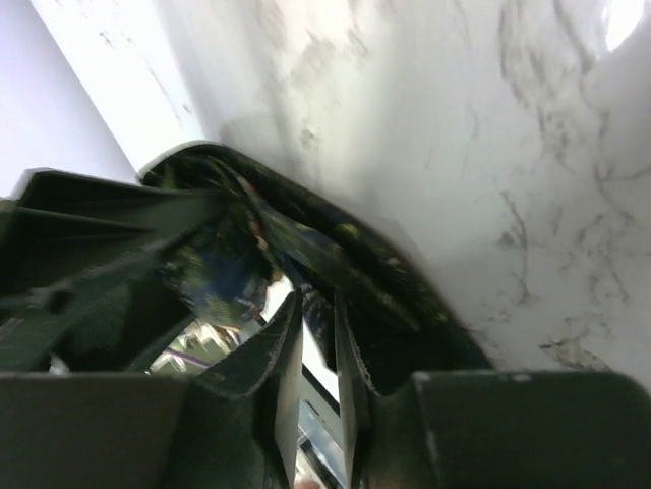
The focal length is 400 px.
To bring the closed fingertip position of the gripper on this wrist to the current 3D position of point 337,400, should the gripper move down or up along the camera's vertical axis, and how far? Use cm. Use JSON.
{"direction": "down", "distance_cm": 10.5}

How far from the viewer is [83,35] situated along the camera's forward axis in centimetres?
33.3

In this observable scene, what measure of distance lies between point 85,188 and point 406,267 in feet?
0.463

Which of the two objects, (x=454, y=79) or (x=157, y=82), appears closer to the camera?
(x=454, y=79)

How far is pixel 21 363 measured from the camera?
0.122m

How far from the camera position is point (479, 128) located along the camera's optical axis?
6.2cm

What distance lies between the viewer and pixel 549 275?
0.066 metres

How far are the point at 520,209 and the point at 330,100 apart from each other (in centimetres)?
4.9

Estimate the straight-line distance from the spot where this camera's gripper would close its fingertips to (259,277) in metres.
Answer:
0.045

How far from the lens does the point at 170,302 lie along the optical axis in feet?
0.646

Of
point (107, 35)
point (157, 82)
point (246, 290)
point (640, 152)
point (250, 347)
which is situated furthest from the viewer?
point (107, 35)

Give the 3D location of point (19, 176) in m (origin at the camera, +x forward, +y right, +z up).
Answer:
(0.658, -0.508, 0.115)

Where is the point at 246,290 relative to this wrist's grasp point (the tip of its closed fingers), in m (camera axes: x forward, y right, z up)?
(0.030, -0.033, 0.000)

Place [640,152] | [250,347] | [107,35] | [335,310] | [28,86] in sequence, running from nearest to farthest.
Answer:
[640,152] < [250,347] < [335,310] < [107,35] < [28,86]

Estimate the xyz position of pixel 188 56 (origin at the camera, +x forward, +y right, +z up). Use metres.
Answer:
(0.152, -0.052, 0.072)

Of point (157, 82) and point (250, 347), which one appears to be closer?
point (250, 347)

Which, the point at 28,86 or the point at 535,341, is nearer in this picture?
the point at 535,341

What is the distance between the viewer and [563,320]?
7.0 centimetres

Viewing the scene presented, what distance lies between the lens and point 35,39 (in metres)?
0.590

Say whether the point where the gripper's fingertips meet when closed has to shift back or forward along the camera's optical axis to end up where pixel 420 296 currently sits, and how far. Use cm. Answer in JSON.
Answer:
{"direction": "back", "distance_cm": 4.7}

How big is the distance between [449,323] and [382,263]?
22 millimetres

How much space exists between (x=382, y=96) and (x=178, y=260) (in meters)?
0.116

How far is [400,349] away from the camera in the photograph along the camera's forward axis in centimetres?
9.1

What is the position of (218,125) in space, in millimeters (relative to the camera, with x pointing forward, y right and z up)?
(169, -45, 51)

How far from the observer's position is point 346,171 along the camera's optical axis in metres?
0.102

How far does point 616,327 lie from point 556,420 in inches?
1.57

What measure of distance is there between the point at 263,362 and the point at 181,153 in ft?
0.432
